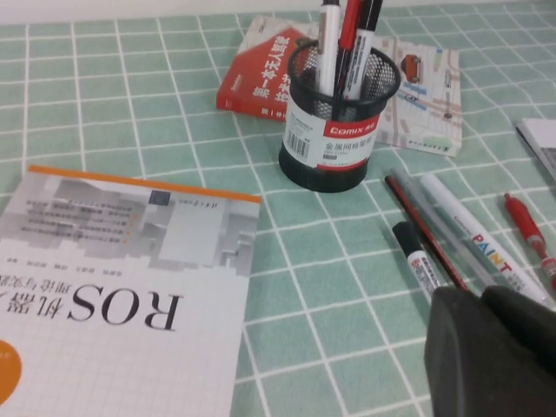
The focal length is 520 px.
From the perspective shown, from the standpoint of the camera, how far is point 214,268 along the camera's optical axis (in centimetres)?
38.2

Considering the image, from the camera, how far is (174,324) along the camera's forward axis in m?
0.347

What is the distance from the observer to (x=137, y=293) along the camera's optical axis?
1.185 feet

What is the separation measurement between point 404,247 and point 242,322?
0.494ft

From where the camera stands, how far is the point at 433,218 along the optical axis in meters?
0.453

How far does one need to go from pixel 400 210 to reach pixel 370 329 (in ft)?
0.425

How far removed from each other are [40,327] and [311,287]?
0.617 feet

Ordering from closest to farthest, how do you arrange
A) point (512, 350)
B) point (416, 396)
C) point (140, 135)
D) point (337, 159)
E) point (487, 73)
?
point (512, 350)
point (416, 396)
point (337, 159)
point (140, 135)
point (487, 73)

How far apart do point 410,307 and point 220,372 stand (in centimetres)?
15.4

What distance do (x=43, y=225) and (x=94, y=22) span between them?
34.8cm

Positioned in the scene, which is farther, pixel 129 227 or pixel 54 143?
pixel 54 143

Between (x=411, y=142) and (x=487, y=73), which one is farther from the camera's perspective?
(x=487, y=73)

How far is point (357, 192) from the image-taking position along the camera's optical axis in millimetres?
477

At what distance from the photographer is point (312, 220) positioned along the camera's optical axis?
44.7cm

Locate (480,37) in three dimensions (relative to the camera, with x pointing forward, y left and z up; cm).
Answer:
(69.4, -27.3, 23.2)

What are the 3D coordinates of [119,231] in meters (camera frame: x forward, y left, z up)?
(0.397, 0.115, -0.012)

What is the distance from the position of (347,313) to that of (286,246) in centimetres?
7.5

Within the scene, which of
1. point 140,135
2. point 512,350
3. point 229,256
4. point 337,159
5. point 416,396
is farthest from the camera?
point 140,135

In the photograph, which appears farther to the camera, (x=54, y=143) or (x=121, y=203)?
(x=54, y=143)

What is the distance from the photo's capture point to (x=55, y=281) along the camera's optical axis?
0.362m

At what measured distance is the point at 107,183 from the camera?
1.413 ft

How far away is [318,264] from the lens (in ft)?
1.362

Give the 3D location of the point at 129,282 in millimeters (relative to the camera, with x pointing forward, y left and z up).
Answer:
(366, 99, -47)
